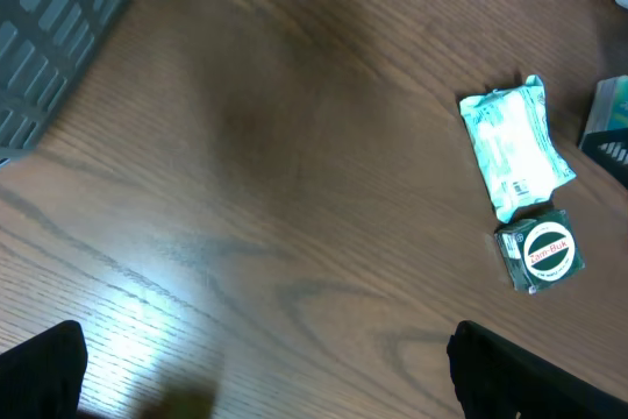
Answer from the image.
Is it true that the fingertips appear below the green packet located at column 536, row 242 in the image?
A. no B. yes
B
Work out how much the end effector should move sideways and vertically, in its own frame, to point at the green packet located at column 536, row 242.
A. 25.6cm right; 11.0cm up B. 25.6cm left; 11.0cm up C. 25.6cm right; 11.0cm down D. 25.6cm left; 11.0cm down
C
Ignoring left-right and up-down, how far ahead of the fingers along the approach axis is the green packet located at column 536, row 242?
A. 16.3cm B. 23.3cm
B
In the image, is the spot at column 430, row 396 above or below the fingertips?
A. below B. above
A
